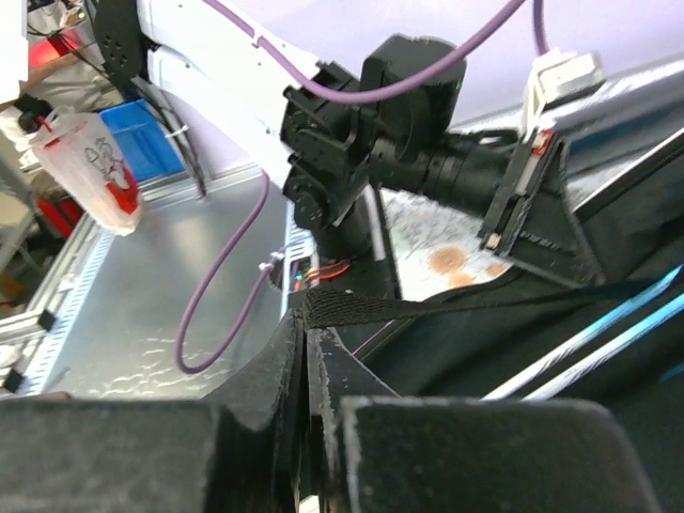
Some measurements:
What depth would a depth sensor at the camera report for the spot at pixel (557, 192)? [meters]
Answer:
0.351 m
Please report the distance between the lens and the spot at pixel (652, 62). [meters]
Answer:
0.732 m
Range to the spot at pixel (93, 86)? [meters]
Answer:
1.036 m
